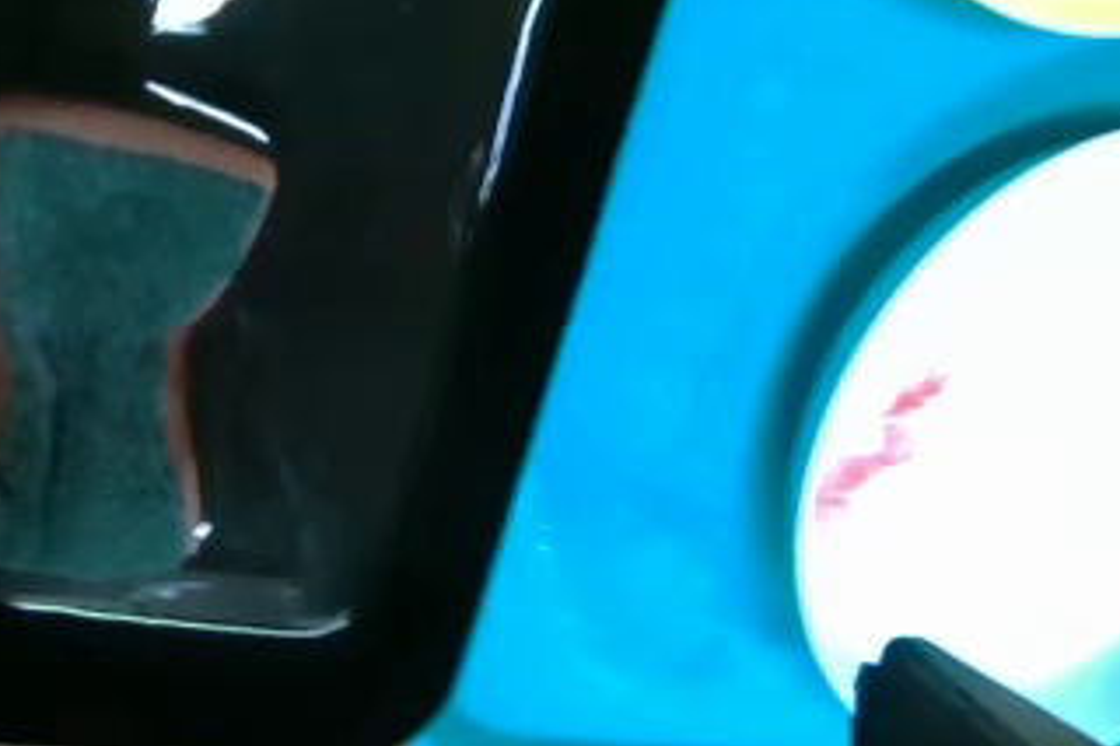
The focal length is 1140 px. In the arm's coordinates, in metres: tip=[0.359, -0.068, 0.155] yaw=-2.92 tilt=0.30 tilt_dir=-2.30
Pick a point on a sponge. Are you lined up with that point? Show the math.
Sponge: pixel (124, 197)
Going straight down, the gripper lands at: (222, 265)
Error right in the image ~ -0.018 m
Error up in the image ~ 0.014 m
Image right, in the arm's axes = (cos(yaw), sin(yaw)) = (cos(-2.92), sin(-2.92)) = (-0.976, -0.220)
Image up, in the arm's axes = (-sin(yaw), cos(yaw)) = (0.220, -0.976)
Move = error right * image right + error up * image up = -0.018 * (-0.976, -0.220) + 0.014 * (0.220, -0.976) = (0.021, -0.010) m
New position = tip + move = (0.359, -0.068) + (0.021, -0.010) = (0.380, -0.078) m
Length of the move = sqrt(0.021**2 + (-0.010)**2) = 0.023 m
Lined up (within 0.02 m)? 0.023 >= 0.02, so no
